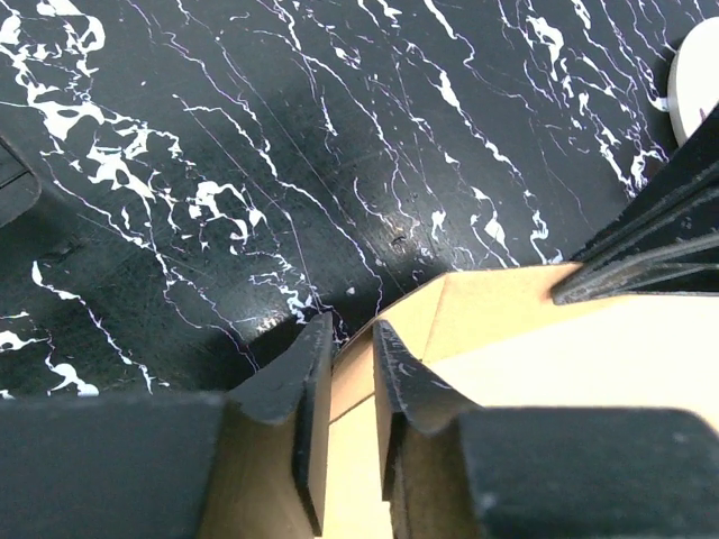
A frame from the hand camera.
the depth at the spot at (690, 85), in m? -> about 0.409 metres
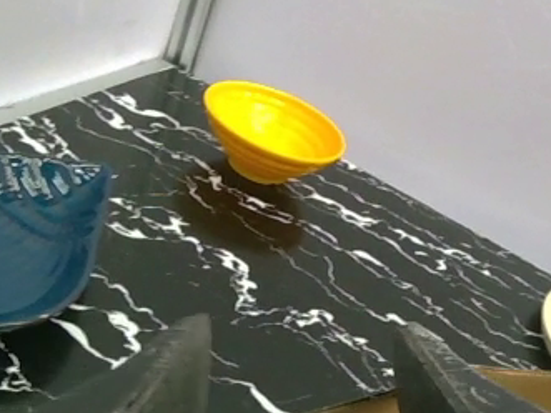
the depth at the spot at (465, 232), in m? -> about 0.632 metres
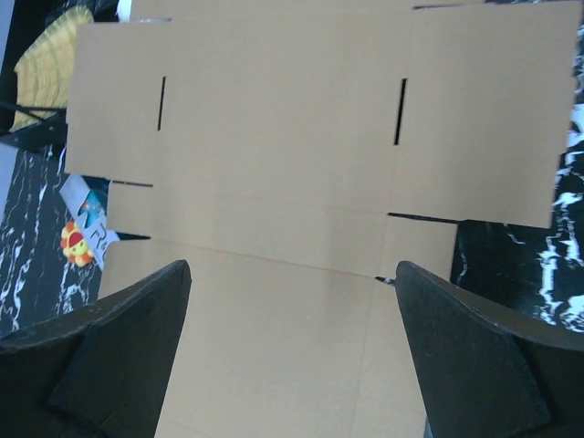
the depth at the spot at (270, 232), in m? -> about 0.361 metres
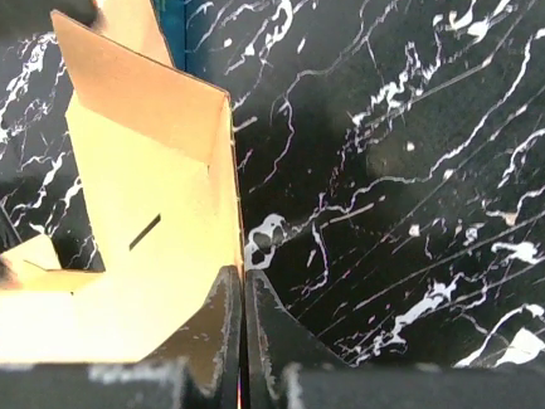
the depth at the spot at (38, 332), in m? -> about 0.358 metres
